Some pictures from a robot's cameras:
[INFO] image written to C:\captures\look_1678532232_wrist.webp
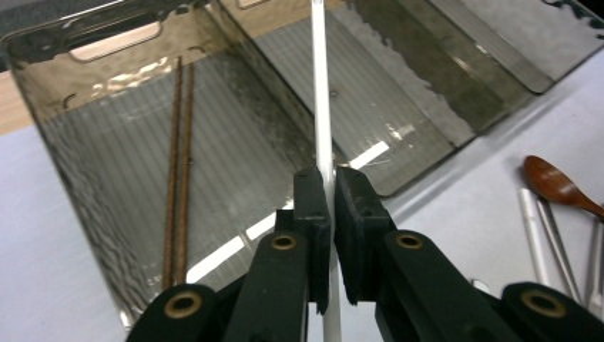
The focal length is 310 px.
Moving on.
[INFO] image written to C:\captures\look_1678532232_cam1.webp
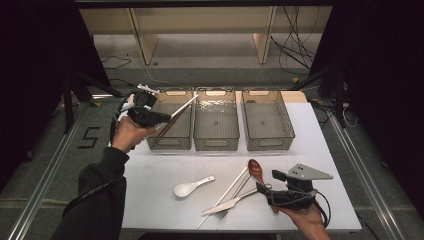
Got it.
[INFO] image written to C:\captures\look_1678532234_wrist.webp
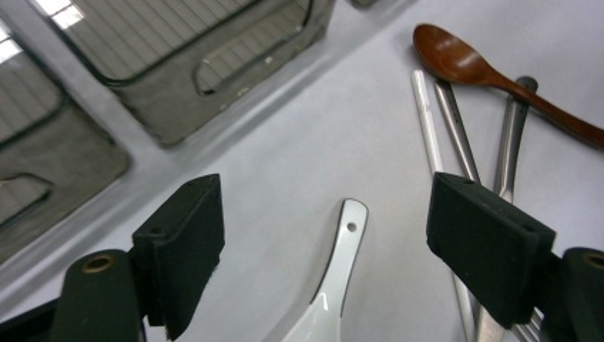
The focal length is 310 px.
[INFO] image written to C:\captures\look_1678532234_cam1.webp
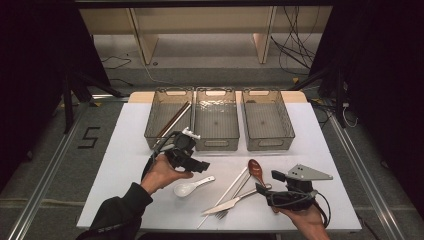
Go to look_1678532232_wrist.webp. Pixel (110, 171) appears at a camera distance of 27.5 cm.
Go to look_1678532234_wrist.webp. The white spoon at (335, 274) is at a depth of 17.6 cm.
